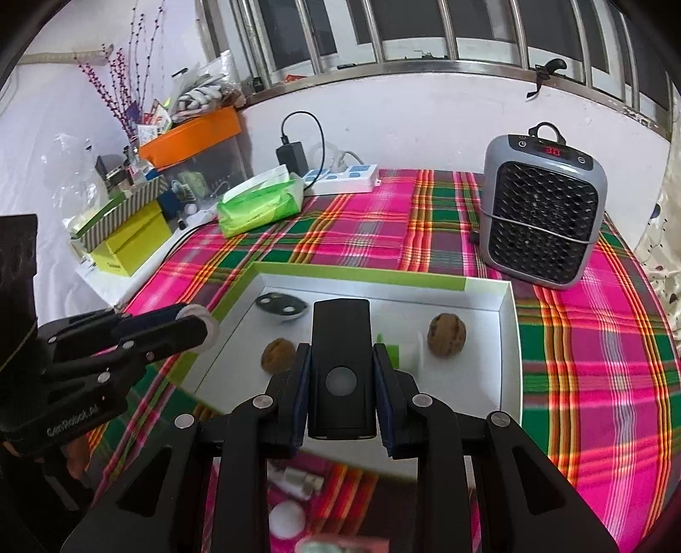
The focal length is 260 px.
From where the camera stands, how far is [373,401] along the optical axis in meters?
0.095

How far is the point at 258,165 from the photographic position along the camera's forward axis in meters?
0.627

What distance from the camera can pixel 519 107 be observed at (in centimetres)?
29.8

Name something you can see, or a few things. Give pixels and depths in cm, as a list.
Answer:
- black remote [341,366]: 10.4 cm

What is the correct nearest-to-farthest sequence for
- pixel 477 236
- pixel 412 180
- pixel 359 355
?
pixel 359 355
pixel 477 236
pixel 412 180

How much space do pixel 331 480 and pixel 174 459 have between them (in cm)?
11.9

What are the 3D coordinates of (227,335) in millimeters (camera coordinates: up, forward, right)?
(-47, 228, -104)

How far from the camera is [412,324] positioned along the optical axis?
0.670 feet

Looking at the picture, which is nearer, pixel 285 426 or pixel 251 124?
pixel 285 426

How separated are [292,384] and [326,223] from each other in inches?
11.24

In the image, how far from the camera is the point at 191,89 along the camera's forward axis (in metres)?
0.385

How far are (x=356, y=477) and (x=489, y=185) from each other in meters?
0.239

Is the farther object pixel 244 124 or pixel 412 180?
pixel 244 124

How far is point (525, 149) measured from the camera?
14.1 cm

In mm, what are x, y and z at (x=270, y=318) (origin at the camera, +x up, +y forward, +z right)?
(-31, 241, -65)

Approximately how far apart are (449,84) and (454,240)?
0.320 m

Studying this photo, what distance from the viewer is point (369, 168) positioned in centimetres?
42.2

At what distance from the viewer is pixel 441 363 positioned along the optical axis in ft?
0.571
